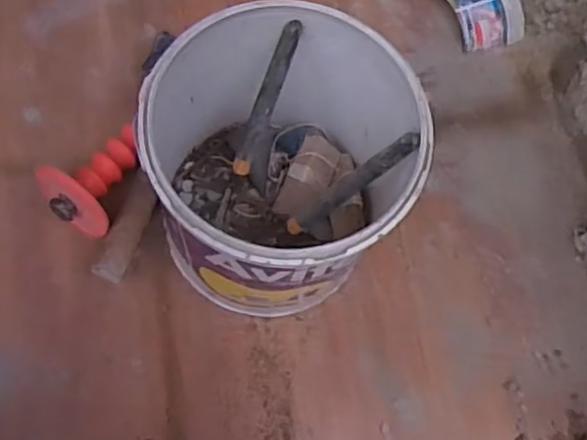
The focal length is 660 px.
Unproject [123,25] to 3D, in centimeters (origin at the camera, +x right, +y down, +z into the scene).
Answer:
(-16.7, -19.1, 62.2)

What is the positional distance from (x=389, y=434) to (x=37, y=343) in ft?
0.959

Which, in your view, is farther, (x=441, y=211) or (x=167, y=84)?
(x=441, y=211)

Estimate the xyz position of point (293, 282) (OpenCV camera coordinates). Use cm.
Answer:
(0.0, 4.2, 44.5)

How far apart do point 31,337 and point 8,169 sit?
0.491 feet

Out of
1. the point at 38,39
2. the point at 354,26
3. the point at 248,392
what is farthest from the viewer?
the point at 38,39

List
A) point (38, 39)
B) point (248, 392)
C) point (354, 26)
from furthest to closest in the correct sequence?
1. point (38, 39)
2. point (248, 392)
3. point (354, 26)

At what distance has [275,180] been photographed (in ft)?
1.880

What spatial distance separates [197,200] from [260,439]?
204 mm

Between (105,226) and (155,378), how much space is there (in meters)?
0.132

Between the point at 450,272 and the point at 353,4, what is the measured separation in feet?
0.933

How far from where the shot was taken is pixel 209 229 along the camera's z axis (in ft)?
1.261

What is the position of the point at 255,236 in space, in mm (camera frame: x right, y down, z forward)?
(-34, 15, 573)

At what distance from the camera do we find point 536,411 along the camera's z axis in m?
0.562

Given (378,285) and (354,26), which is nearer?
(354,26)

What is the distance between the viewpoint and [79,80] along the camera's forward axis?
58.9cm

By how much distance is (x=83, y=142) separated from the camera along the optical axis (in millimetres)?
572

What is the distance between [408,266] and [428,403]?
112 mm

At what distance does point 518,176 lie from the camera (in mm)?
624

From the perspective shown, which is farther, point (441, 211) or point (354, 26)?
point (441, 211)

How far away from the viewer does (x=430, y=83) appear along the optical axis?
0.665 metres

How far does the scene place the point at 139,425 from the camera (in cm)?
52.7

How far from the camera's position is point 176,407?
534mm
